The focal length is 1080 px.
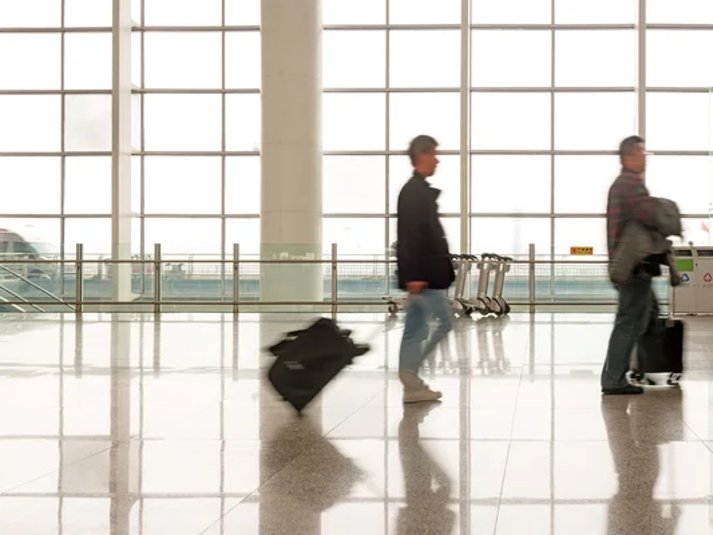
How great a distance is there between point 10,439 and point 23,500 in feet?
4.97

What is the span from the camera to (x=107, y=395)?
7339 mm

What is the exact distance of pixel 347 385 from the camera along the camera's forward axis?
26.1 ft

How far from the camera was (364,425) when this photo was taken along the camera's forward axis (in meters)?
6.01

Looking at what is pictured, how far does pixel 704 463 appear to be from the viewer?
4.83 metres

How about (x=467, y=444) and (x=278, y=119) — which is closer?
(x=467, y=444)

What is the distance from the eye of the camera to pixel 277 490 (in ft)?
14.1

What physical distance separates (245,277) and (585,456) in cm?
1596

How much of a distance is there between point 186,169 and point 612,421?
1958 cm

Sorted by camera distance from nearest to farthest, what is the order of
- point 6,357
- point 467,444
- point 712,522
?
point 712,522, point 467,444, point 6,357

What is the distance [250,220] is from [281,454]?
64.6 feet

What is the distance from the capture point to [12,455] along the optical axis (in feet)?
16.5

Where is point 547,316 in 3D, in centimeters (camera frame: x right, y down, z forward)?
(334, 85, 1880)

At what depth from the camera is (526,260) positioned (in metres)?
21.1

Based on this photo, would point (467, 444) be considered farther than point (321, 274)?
No

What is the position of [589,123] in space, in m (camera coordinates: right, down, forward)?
(5.19, -3.21, 23.99)

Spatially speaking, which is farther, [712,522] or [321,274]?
[321,274]

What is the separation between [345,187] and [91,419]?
18.6 m

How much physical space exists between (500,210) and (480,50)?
12.0 feet

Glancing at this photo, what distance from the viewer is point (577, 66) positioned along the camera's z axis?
945 inches

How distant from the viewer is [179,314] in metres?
19.3

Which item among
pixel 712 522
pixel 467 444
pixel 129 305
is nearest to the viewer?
pixel 712 522

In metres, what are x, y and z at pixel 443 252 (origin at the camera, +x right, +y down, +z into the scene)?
(0.56, -0.10, 6.88)
